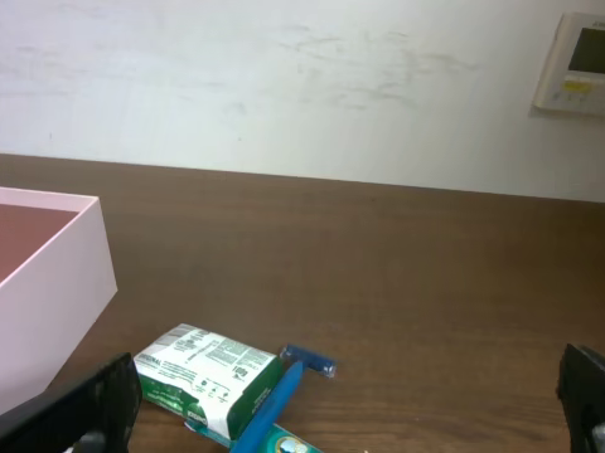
Forward distance along the gripper's pointing direction, fingertips to the green box at (207, 370), in mm? Answer in JSON.
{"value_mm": 119}
Does the green box at (207, 370) lie on the left-hand or right-hand side of the gripper? Answer in JSON.
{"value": "left"}
